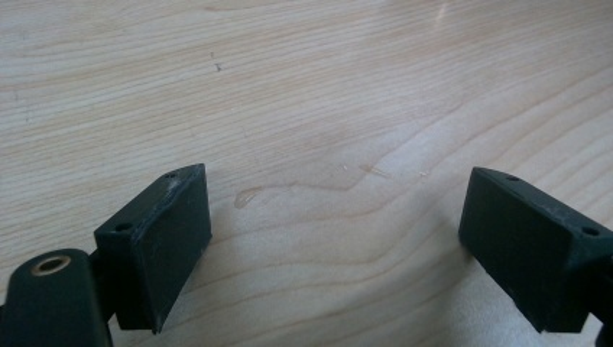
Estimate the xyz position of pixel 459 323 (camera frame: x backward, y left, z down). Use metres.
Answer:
(-0.089, -0.044, 0.043)

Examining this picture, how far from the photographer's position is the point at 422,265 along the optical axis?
9.6cm

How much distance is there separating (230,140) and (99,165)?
1.86 inches

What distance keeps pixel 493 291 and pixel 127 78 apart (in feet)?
0.507

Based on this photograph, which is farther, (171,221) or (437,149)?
(437,149)

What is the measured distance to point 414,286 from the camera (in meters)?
0.093

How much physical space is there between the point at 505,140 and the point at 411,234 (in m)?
0.054

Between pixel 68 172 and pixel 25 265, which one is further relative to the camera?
pixel 68 172

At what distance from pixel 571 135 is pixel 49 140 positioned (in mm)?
196

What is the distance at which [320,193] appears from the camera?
10.7 centimetres

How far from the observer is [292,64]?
0.436 ft

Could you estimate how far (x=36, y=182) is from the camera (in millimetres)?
109

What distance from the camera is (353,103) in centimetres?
12.4

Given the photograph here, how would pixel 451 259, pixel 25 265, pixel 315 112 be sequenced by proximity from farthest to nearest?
pixel 315 112, pixel 451 259, pixel 25 265

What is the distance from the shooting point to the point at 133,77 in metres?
0.130

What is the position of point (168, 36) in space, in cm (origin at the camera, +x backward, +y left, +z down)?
(-14.1, 6.2, -6.2)

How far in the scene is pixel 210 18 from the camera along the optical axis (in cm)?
14.6

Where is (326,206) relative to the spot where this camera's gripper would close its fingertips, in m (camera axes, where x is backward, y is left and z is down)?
(0.009, 0.003, 0.003)

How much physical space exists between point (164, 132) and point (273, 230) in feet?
0.188

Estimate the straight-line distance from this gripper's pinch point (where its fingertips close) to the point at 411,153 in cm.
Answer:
3.2

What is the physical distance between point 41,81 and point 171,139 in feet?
0.217

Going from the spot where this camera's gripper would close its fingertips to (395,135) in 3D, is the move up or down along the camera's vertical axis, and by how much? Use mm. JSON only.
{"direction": "up", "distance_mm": 22}

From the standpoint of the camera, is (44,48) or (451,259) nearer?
(451,259)

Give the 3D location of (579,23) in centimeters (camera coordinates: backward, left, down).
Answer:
(-14.5, -12.6, -7.0)

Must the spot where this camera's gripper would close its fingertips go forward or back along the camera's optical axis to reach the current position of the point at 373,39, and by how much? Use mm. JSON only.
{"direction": "forward", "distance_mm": 26}

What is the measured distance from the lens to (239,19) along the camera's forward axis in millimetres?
146

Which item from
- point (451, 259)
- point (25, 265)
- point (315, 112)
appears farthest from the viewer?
point (315, 112)
